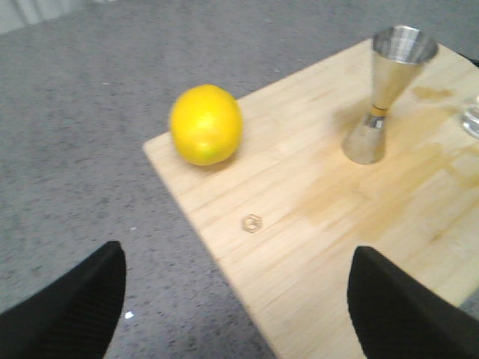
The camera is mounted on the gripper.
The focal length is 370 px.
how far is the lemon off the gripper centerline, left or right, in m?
left by 0.025m

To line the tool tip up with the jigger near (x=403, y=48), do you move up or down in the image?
up

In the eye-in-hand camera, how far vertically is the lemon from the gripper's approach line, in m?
up by 0.005m

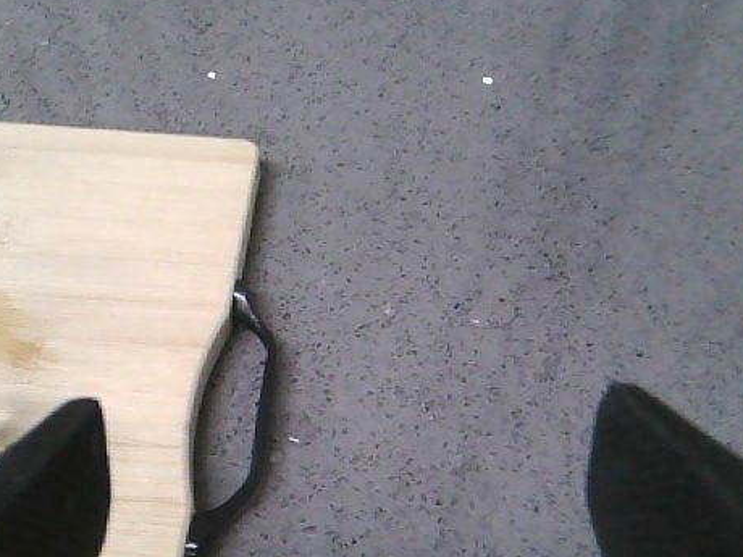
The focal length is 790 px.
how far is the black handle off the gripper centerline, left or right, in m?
left by 0.048m

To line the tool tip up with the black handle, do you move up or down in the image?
down

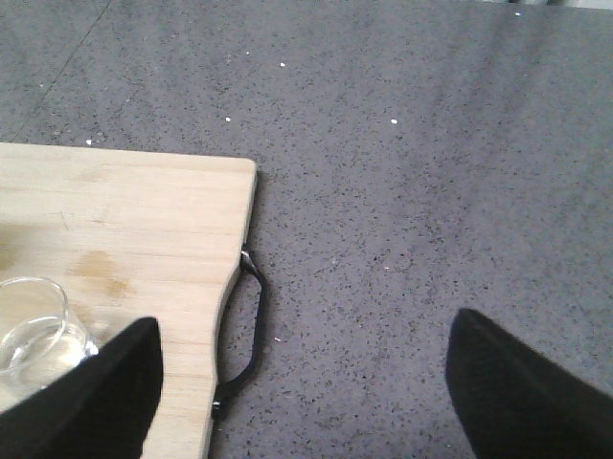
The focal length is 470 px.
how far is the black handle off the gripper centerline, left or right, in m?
left by 0.046m

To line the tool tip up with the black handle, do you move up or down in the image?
down

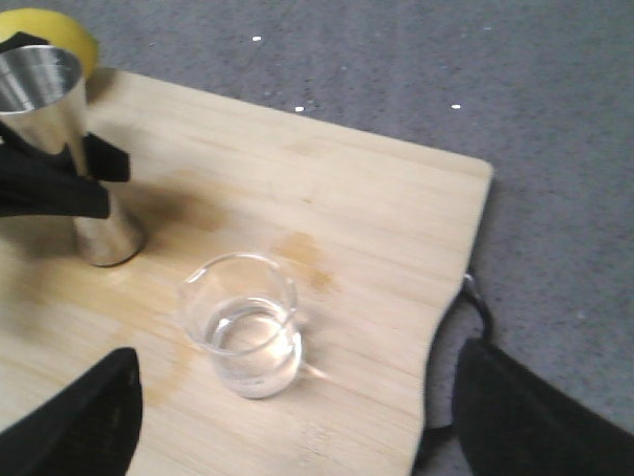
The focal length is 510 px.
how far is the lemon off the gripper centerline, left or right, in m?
left by 0.169m

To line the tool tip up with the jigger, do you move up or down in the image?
up

